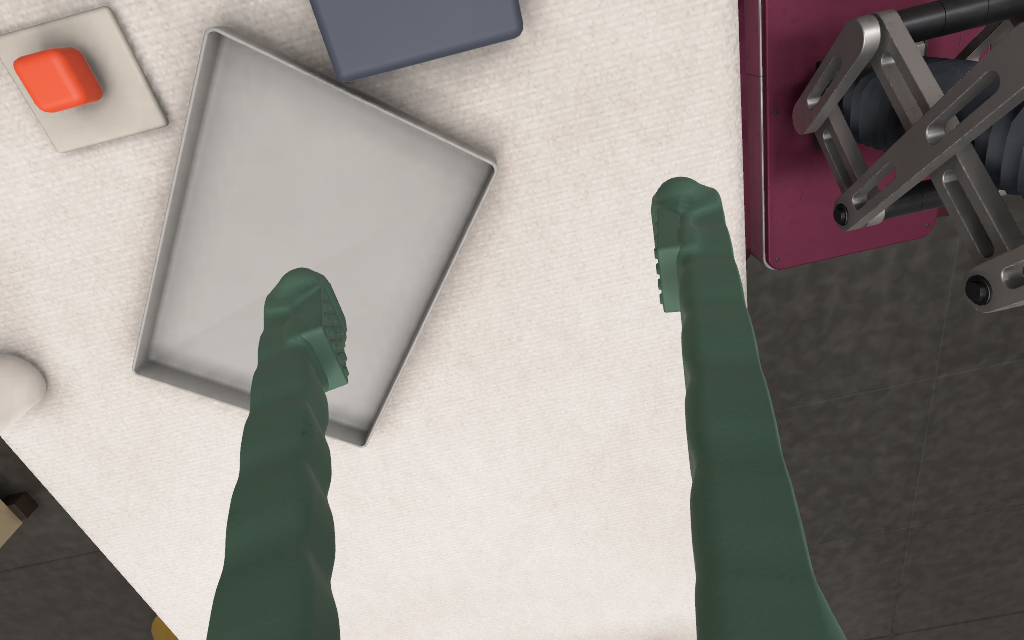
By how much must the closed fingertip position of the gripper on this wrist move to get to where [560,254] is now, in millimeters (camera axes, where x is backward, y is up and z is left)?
(-372, 45, -53)

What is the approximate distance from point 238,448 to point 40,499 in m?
1.50

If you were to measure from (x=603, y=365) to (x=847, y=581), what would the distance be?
6.455 ft

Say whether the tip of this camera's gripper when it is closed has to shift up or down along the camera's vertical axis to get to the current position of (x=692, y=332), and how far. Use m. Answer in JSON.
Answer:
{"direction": "down", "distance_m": 0.021}

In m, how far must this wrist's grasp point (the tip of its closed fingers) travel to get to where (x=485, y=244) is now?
0.37

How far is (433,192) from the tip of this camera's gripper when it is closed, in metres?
0.35

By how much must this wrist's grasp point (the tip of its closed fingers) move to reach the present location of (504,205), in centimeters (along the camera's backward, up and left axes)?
(-34.6, 8.7, 0.1)

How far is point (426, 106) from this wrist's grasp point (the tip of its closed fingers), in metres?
0.35

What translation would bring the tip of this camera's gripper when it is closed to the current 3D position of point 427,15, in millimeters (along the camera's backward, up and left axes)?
(-213, 190, 52)

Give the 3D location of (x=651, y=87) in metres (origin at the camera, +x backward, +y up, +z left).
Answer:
(-0.476, 0.197, -0.118)

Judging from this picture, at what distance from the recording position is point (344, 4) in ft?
1.25

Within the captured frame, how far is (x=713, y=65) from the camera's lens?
470mm

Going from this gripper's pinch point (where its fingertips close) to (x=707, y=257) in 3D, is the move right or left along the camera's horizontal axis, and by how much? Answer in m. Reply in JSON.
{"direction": "right", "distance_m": 0.050}

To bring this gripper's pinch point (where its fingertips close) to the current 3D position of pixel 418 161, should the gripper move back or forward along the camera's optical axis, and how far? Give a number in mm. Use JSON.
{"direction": "forward", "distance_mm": 321}

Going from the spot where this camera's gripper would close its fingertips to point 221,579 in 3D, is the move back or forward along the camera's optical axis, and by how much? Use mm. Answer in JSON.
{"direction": "back", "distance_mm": 95}

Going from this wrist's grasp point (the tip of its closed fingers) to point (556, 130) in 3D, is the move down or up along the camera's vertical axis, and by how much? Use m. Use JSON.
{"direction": "up", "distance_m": 0.146}

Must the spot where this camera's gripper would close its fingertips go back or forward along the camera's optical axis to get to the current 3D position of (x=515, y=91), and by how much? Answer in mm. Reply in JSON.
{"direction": "forward", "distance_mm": 300}

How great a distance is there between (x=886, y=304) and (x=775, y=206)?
66.8 centimetres

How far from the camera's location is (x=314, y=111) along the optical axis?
469 mm

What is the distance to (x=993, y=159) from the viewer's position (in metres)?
0.63
